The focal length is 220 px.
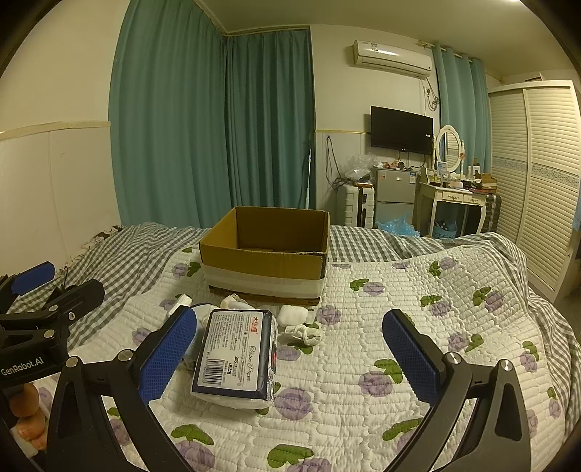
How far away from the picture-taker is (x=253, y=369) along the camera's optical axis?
0.667 ft

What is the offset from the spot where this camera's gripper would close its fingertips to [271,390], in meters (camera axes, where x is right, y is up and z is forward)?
(-0.020, -0.123, 0.077)

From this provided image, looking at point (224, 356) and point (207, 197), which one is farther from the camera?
point (207, 197)

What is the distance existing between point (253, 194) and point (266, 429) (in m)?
2.351

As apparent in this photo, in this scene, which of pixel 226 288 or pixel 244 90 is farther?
pixel 244 90

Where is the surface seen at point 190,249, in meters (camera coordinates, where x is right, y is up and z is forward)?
(-0.252, -0.013, 0.535)

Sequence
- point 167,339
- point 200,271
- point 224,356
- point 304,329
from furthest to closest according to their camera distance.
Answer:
point 200,271
point 304,329
point 224,356
point 167,339

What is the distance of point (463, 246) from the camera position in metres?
0.437

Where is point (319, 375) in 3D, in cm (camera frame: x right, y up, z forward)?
(3.9, -17.2, 25.6)

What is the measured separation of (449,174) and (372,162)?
932 millimetres

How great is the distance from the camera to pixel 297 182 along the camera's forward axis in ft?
7.600

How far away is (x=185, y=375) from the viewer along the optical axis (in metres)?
0.249

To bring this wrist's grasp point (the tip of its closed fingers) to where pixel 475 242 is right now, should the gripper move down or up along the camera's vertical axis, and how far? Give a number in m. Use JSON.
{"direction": "up", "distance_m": 0.040}

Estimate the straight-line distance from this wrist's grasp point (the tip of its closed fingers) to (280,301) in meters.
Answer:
0.275

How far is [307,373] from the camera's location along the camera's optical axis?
0.260 metres

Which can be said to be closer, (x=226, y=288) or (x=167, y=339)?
(x=167, y=339)

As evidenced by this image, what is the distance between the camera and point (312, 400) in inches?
8.76

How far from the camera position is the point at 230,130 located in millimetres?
2060

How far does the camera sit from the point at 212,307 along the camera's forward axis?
1.077ft

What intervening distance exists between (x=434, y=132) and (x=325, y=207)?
5.098 ft

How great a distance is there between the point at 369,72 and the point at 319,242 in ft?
7.557

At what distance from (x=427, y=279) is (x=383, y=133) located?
6.669ft

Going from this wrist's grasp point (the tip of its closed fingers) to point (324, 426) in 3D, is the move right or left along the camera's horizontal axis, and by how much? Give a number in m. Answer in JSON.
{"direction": "right", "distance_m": 0.039}

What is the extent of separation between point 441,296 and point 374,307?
6.04 inches

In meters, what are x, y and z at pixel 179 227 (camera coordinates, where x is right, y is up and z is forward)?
(-0.752, 0.117, 1.409)

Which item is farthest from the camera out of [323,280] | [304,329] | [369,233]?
[369,233]

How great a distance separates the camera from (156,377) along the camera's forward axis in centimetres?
6.3
